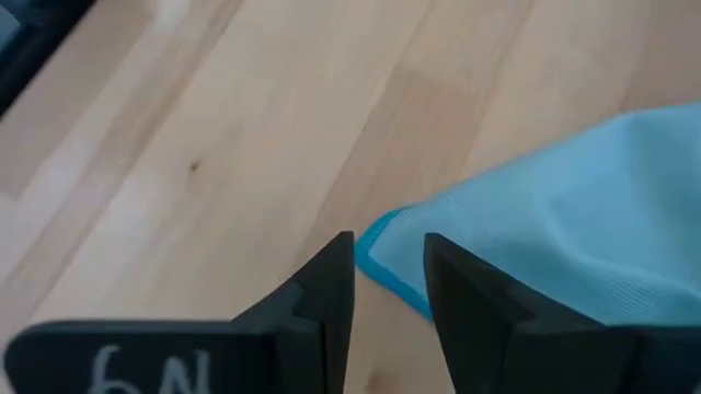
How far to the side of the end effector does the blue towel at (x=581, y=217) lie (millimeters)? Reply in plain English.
Lining my fingers up with the blue towel at (x=581, y=217) takes a sideways move of 78 millimeters to the right.
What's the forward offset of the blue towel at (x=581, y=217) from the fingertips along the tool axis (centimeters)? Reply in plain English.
The fingertips would draw even with the blue towel at (x=581, y=217) after a forward move of 3.0 centimeters.
